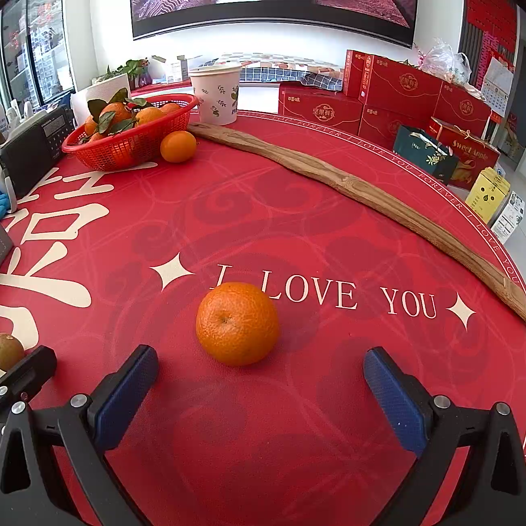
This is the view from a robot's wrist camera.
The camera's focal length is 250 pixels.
Tell me: right or left, which way does the long wooden back scratcher have to move to be centred across the width of the photo? Answer: Left.
Is the orange at 236,324 under 5 centimetres across? Reply YES or NO. Answer: YES.
The orange at 236,324 is the goal: which vertical direction on screen gets the white cup there? Answer: Down.
Hey, the place where the white cup at 216,84 is: how would the long wooden back scratcher at 409,218 have to move to get there, in the camera's left/right, up/down and forward/back? Answer: 16.7 centimetres to the left / 18.6 centimetres up / 6.8 centimetres forward.
For the orange at 236,324 to reach the long wooden back scratcher, which depth direction relative to the camera is needed: farther or closer? Answer: Farther.
To put the orange at 236,324 where the long wooden back scratcher is, should it go right or left in the photo? Answer: Right.
